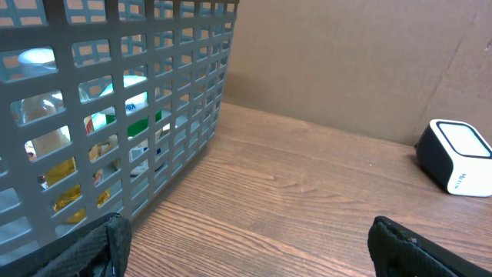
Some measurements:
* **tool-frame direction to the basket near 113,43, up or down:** up
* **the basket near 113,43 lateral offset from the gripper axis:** left 3.3 in
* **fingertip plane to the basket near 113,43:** 3.8 in
